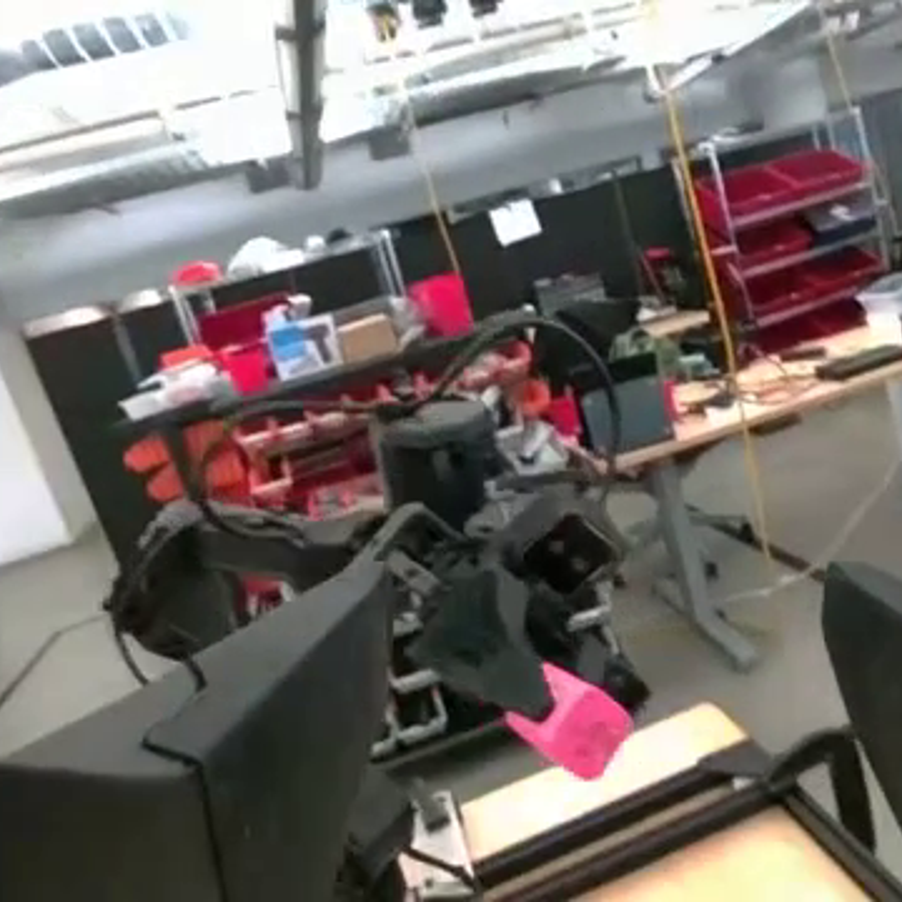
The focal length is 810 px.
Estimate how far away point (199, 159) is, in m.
4.689
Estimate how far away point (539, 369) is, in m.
2.367
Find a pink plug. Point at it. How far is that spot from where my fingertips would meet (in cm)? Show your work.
Where the fingertips would meet: pixel (604, 592), depth ≈ 10.9 cm
Pink plug: pixel (587, 725), depth ≈ 34.8 cm
Ahead = object depth - fingertip depth = 34.8 - 10.9 = 23.9 cm
Right of the fingertips ≈ 1.6 cm
Down from the fingertips ≈ 9.9 cm
Distance = √(ahead² + right² + down²) = √(23.9² + 1.6² + 9.9²) = 25.9 cm
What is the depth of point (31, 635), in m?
4.275
